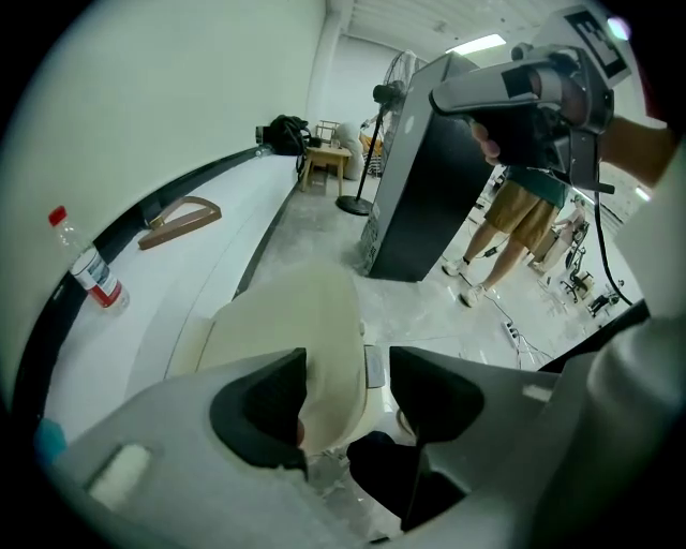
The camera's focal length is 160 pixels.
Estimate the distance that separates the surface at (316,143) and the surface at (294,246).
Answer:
About 1.190 m.
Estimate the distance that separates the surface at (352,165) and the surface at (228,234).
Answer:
About 2.135 m.
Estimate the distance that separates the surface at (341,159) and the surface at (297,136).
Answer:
About 0.462 m.
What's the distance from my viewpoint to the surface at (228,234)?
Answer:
Around 0.472 m.
